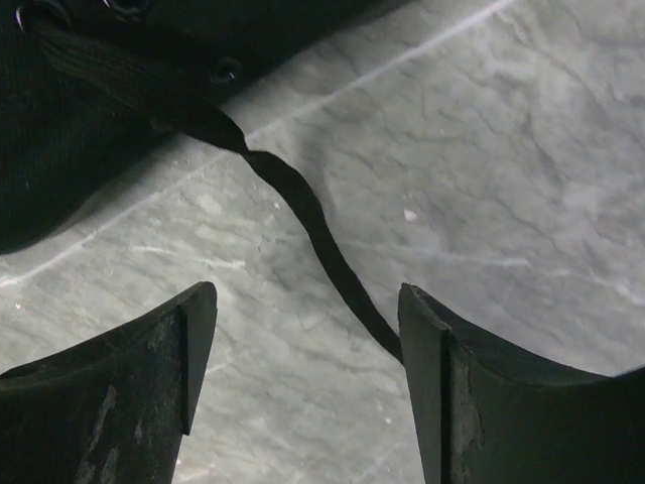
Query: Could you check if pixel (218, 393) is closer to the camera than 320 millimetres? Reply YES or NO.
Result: YES
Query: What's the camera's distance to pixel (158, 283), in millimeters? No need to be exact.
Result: 178 millimetres
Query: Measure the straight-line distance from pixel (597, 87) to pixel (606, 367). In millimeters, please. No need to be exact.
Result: 108 millimetres
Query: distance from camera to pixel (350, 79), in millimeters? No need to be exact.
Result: 140 millimetres
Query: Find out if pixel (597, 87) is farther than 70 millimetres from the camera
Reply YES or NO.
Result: YES
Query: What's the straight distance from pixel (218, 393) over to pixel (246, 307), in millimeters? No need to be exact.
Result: 49 millimetres
